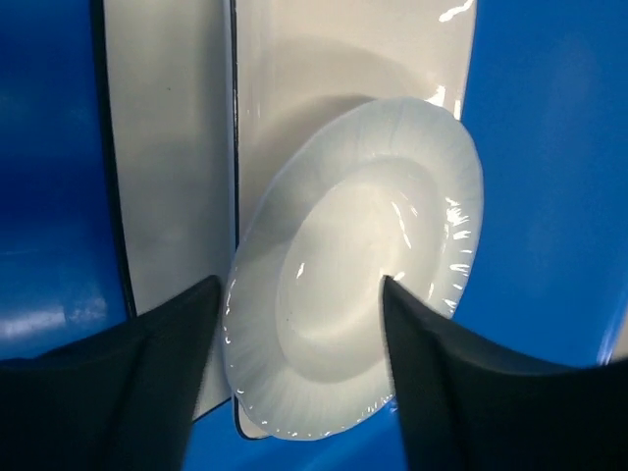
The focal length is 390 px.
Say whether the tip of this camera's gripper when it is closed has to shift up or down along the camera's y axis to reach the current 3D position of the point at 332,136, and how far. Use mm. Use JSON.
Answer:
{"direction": "up", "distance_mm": 56}

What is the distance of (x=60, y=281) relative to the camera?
158 mm

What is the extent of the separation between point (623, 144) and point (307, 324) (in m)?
0.209

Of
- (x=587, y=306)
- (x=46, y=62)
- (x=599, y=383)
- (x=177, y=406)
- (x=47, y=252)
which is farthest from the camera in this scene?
(x=587, y=306)

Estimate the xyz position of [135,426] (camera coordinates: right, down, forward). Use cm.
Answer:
(-3.7, 3.9, 8.0)

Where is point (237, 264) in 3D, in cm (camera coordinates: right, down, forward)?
(-2.8, 0.9, 14.1)

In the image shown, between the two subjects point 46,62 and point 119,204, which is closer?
point 46,62

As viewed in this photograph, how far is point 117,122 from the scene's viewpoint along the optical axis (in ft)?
0.473

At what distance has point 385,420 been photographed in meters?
0.363

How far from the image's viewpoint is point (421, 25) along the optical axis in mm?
197

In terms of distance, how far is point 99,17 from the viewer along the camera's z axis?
0.428ft

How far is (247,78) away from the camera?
0.495 feet

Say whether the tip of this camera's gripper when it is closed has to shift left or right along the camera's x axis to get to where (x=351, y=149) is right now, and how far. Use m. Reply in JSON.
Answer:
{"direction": "right", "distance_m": 0.022}

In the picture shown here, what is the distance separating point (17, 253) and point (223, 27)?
0.116 meters

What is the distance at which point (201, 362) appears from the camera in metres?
0.124

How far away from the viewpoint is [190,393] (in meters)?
0.114

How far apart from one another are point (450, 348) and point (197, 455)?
0.216 metres

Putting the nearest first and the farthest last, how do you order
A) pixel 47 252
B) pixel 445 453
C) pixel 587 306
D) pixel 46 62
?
pixel 445 453 → pixel 46 62 → pixel 47 252 → pixel 587 306

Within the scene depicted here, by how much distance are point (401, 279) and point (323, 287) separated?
0.178 feet

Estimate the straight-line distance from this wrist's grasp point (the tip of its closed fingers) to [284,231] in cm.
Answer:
2.2

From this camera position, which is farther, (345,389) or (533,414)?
(345,389)

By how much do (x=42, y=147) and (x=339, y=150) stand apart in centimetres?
11.0

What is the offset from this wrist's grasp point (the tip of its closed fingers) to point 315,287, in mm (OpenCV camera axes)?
(7, 9, 57)

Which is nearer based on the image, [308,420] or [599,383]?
[599,383]

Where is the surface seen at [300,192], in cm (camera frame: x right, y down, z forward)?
(-0.5, -1.8, 15.3)

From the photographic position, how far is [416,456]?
95 millimetres

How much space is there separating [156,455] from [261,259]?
0.255 feet
